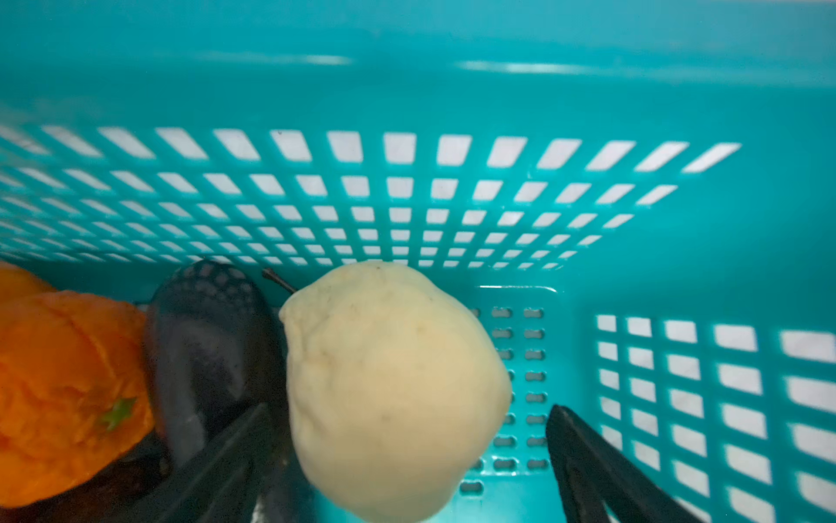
**Question:** Which way should the dark eggplant located at <212, 344> slide to get farther from the centre of the photo, left or right?
**Answer:** left

**Question:** Quick one: tapping the cream ball located at <393, 362> to move it farther from the orange fruit located at <68, 385>. left or right side, as seen in the image?
**Answer:** left

**Question:** If the orange fruit located at <68, 385> is dragged toward the cream ball located at <393, 362>, which side of the orange fruit located at <68, 385> leads, right or left?
**Answer:** right

